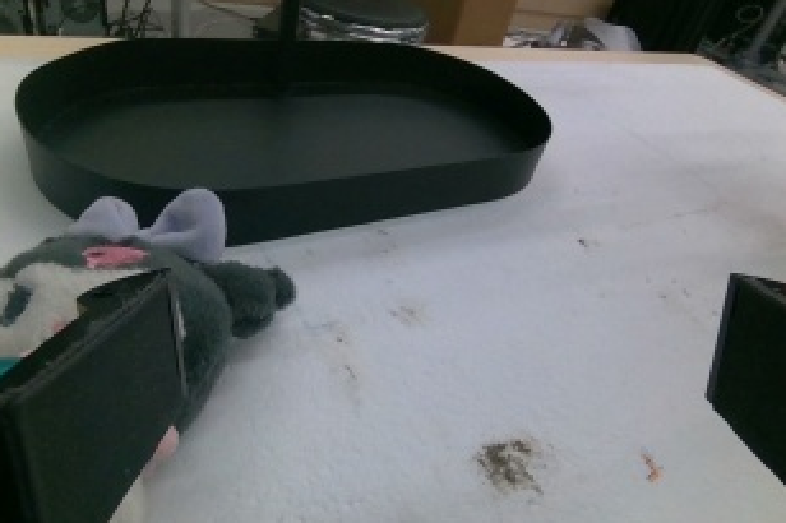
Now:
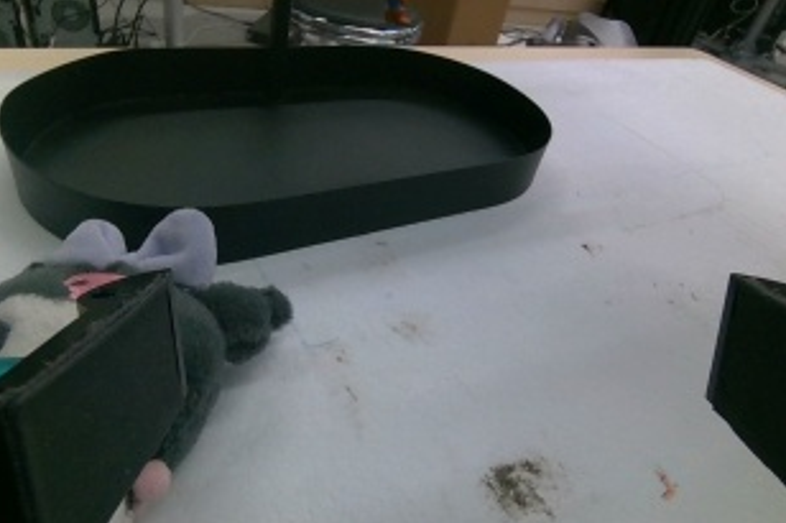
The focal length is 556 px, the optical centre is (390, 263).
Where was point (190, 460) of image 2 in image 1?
[195, 427]
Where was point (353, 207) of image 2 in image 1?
[356, 196]
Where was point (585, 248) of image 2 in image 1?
[581, 243]
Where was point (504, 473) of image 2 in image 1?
[495, 451]
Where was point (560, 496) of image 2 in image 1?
[548, 474]
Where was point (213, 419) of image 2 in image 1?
[217, 391]
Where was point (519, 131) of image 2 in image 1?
[520, 128]
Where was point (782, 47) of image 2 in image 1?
out of view
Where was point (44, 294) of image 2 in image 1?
[63, 263]
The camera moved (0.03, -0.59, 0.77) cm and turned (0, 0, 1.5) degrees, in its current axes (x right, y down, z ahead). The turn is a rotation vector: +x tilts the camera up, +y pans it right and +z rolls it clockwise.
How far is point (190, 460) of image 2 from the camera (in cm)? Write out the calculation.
In image 1: (195, 427)
Lens distortion: small
Corrected for the turn = (195, 427) rotated by (0, 0, -1.5) degrees = (199, 432)
Disparity in y = 432 - 460 = -28 px
Pixels from centre = 432 - 263 = 169 px
Depth = (focal length × move down - pixels from centre × move ahead) / disparity = (556 × (-0.59) - 169 × 0.77) / (-28) = (-328.04 - 130.13) / (-28) = -458.17 / (-28) = 16.4 cm
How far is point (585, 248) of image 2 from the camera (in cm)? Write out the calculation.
In image 1: (581, 243)
Lens distortion: small
Corrected for the turn = (581, 243) rotated by (0, 0, -1.5) degrees = (580, 238)
Disparity in y = 238 - 248 = -10 px
Pixels from centre = 238 - 263 = -25 px
Depth = (focal length × move down - pixels from centre × move ahead) / disparity = (556 × (-0.59) - (-25) × 0.77) / (-10) = (-328.04 - (-19.25)) / (-10) = -308.79 / (-10) = 30.9 cm
